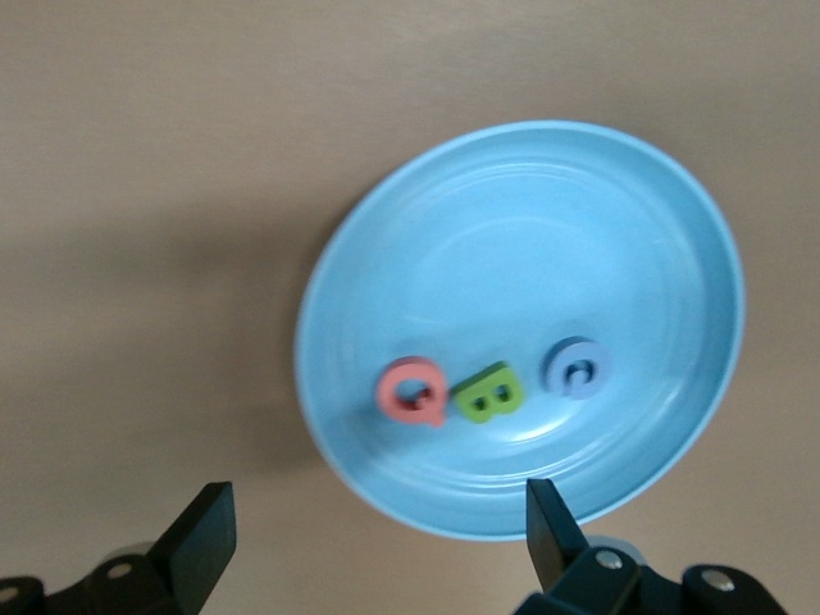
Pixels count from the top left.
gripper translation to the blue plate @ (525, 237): right: 6 cm, up: 8 cm, forward: 6 cm
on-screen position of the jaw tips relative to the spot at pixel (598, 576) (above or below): above
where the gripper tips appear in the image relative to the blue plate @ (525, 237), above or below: below
